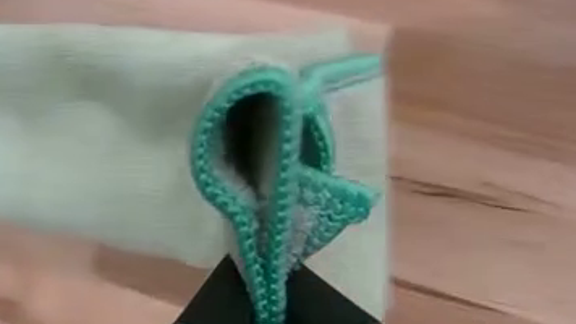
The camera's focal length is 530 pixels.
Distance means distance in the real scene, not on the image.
Any idea how far the spot at pixel (453, 234) is from the spot at pixel (104, 276)?
Answer: 0.149 meters
Which object lies further away from the lens, the spot at pixel (557, 31) or the spot at pixel (104, 276)?
Answer: It's the spot at pixel (104, 276).
please estimate depth for the spot at pixel (214, 282)
Answer: 0.088 meters.
